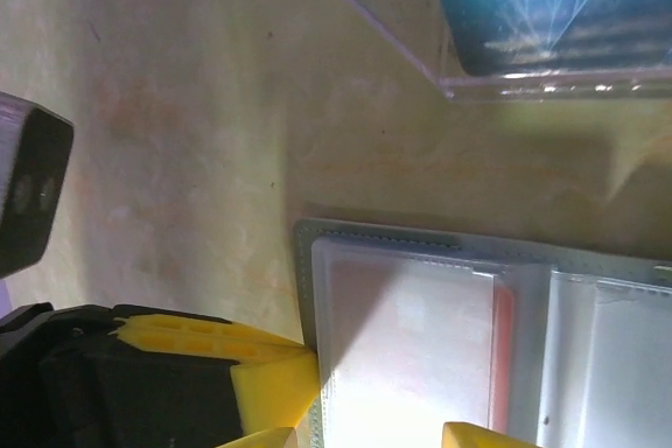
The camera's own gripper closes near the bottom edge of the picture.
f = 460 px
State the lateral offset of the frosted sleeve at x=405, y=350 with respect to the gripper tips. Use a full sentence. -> The arm's lateral step to align the jaws with the frosted sleeve at x=405, y=350 is 1.0 cm right.
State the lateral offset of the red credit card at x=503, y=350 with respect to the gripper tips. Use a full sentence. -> The arm's lateral step to align the jaws with the red credit card at x=503, y=350 is 3.2 cm right.
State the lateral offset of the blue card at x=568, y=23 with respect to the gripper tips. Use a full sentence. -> The arm's lateral step to align the jaws with the blue card at x=568, y=23 is 3.3 cm right.
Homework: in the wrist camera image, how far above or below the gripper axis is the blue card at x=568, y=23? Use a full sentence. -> In the eye-in-hand camera, the up/down gap between the gripper's aim and the blue card at x=568, y=23 is 7.8 cm up.
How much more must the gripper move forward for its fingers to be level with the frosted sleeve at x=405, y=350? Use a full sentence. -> The frosted sleeve at x=405, y=350 lies ahead of the gripper tips, along the gripper axis, by 3.5 cm.
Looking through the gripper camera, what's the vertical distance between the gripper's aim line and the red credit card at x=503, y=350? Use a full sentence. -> The vertical component of the red credit card at x=503, y=350's offset from the gripper axis, in the wrist image, is 1.0 cm up.
